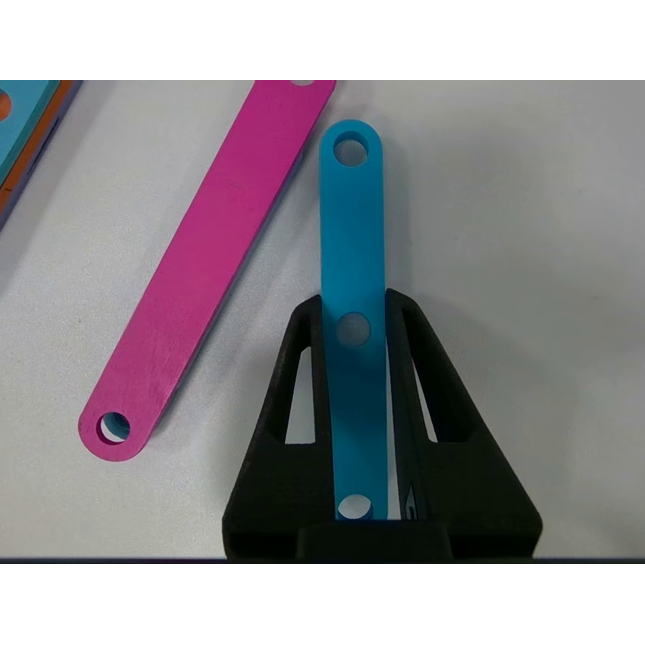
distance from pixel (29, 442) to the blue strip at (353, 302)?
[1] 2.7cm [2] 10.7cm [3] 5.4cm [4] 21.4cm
2
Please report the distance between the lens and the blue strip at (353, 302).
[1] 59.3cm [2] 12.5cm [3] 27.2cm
2
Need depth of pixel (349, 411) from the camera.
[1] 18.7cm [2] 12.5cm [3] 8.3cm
2
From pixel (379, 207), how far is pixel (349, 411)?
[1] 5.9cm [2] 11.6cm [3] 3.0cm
1
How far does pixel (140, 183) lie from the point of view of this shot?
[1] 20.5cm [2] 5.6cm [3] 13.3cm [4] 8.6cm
3
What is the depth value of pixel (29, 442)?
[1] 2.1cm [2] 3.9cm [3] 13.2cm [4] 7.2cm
3
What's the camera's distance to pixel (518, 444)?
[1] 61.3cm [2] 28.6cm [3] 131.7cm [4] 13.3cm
4
